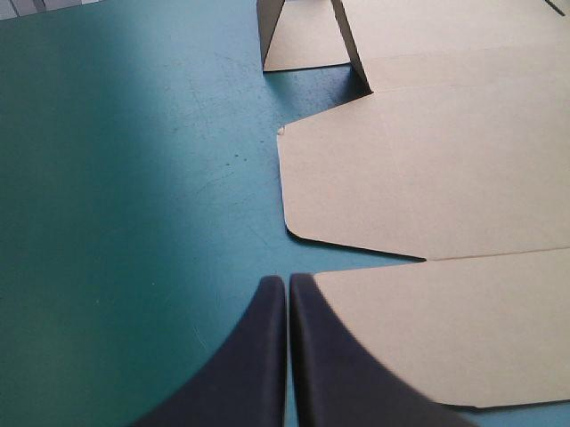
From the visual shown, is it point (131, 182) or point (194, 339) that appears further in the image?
point (131, 182)

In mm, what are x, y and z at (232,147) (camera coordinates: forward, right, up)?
(418, -46, 42)

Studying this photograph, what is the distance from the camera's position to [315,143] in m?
0.414

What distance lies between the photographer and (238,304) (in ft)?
0.987

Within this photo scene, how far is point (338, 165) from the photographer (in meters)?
0.391

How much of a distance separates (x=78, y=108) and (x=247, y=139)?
0.651 ft

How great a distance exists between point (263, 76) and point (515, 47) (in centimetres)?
29.0

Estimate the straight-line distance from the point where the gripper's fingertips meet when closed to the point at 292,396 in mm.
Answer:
161

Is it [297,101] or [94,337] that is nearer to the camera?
[94,337]

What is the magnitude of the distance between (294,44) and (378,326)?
15.09 inches

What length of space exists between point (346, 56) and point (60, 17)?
1.408ft

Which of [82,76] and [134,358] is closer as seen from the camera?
[134,358]

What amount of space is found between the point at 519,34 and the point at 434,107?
0.618 feet

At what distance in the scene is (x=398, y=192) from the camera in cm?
36.3

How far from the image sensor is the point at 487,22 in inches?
21.78

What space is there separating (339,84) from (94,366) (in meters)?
0.353

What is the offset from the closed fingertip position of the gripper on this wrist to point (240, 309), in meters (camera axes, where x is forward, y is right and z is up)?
(0.178, -0.029, -0.048)

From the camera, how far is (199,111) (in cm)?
46.2

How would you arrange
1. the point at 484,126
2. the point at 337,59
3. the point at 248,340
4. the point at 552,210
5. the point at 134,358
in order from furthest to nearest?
the point at 337,59 > the point at 484,126 > the point at 552,210 > the point at 134,358 > the point at 248,340

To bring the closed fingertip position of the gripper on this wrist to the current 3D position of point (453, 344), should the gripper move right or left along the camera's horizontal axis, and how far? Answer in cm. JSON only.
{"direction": "right", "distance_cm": 10.4}

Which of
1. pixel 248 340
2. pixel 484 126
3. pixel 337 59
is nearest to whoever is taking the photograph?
pixel 248 340

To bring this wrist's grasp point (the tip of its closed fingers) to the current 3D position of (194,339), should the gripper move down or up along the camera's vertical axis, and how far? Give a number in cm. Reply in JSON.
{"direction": "down", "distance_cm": 6.4}

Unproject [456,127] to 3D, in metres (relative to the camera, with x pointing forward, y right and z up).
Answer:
(0.417, 0.164, 0.060)

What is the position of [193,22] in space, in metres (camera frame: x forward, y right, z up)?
(0.610, -0.121, 0.233)

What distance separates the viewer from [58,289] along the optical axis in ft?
1.050

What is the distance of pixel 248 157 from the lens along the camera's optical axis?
0.408 meters

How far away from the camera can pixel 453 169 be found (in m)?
0.378
